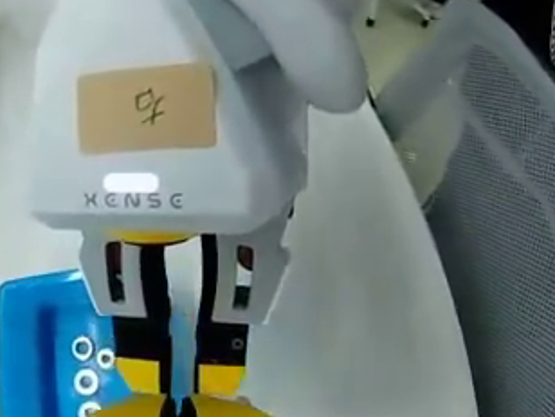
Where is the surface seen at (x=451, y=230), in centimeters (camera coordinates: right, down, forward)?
(18.4, 2.0, 36.8)

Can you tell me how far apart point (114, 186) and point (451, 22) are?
33.9 cm

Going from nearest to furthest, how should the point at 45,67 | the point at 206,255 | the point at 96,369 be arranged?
the point at 45,67, the point at 206,255, the point at 96,369

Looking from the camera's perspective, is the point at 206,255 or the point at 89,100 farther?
the point at 206,255

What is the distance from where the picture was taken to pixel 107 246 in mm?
139

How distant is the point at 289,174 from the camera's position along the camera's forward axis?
8.3 centimetres

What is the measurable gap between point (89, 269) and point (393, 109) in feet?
1.106

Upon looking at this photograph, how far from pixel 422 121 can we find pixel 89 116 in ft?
1.213

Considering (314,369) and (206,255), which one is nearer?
(206,255)

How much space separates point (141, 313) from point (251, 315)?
46 millimetres

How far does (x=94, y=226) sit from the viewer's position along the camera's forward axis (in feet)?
0.227

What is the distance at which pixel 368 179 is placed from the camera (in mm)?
346

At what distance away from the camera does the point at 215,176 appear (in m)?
0.066

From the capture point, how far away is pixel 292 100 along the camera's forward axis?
0.291 feet

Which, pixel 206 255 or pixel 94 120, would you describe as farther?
pixel 206 255

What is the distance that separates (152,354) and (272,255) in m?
0.070

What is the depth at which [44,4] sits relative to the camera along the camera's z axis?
482 mm

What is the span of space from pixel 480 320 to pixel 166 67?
0.369 meters

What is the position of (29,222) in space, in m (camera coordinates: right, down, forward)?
(-0.226, 0.012, 0.297)

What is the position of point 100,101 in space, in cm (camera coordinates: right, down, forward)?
(-3.1, -2.0, 6.1)

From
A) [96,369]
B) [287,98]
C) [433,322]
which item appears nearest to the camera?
[287,98]

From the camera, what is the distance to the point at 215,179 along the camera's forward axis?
0.219 ft

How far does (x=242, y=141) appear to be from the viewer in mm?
68
